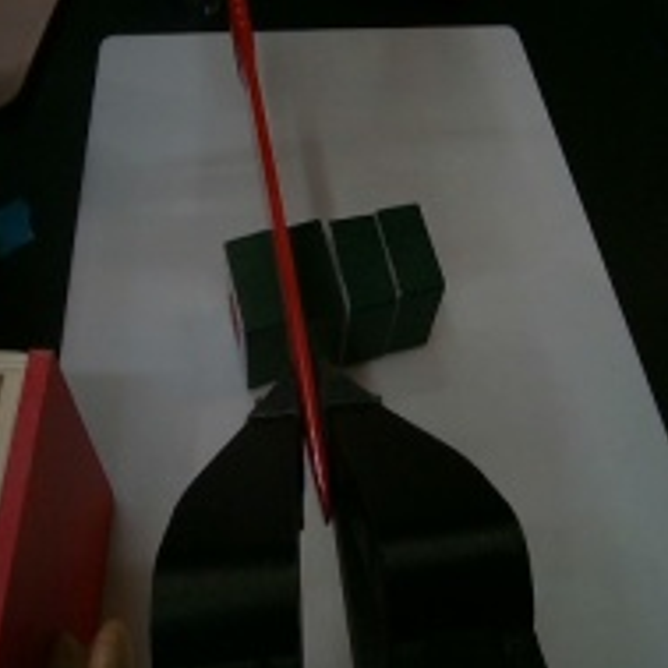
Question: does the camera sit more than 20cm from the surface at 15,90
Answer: Yes

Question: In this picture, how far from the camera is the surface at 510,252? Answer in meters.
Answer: 0.263m

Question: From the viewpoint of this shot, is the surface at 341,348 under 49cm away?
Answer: Yes

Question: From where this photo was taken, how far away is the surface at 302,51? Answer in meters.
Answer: 0.316m

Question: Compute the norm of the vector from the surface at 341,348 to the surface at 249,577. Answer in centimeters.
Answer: 15.1cm

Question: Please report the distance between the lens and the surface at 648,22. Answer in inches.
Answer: 13.8in

